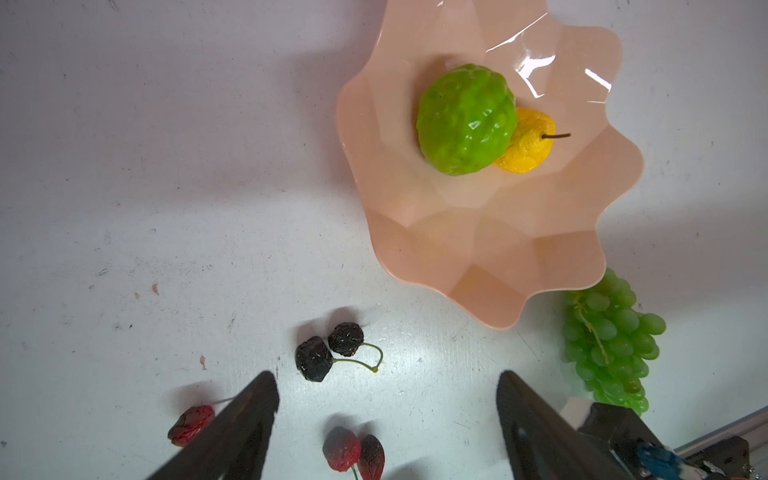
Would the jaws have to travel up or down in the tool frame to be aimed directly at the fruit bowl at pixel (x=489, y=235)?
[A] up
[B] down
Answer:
B
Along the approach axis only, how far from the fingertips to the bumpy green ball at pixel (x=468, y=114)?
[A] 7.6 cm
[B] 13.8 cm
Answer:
B
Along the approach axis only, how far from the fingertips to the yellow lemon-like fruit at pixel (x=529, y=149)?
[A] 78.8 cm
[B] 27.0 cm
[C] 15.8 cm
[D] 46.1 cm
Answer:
C
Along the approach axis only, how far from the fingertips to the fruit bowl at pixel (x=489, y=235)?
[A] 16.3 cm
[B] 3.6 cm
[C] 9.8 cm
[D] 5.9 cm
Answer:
A
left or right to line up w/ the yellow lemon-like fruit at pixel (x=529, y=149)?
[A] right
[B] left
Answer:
A
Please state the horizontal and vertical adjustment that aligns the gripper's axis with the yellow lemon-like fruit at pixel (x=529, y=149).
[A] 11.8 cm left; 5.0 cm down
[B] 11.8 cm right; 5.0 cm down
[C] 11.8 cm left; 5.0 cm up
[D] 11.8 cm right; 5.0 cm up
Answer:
D
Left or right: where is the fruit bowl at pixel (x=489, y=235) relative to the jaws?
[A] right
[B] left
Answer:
A
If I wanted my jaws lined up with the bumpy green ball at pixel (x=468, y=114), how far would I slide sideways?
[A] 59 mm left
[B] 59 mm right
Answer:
B
